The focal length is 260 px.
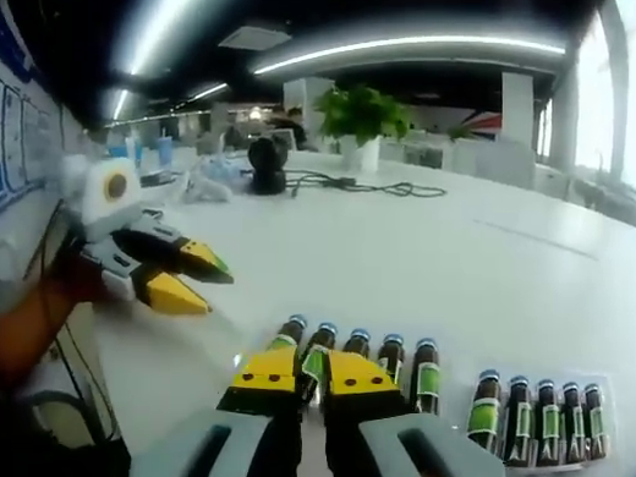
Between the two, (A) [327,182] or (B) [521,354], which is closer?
(B) [521,354]

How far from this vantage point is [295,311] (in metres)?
0.224

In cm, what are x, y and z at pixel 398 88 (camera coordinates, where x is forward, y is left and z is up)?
(441.5, -163.0, 301.7)

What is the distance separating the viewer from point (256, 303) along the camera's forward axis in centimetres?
23.1

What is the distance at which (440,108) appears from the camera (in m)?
4.172

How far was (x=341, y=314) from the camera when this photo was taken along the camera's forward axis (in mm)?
219

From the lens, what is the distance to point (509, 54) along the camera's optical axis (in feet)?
8.401

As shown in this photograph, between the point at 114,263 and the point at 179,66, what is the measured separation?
5835mm

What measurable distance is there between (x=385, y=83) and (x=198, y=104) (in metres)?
4.255

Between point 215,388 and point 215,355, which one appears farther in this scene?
point 215,355

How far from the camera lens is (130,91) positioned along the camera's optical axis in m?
3.979

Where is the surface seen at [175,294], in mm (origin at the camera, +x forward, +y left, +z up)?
(163, 102, -41)

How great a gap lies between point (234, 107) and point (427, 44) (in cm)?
428.5

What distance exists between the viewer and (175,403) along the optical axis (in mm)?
125

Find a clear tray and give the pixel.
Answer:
(447,390)

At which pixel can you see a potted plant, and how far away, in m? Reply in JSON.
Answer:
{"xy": [358, 114], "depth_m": 0.762}

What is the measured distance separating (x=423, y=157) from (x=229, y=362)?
3683 mm

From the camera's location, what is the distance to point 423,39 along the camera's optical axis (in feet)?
9.578

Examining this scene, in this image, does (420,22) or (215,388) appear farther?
(420,22)
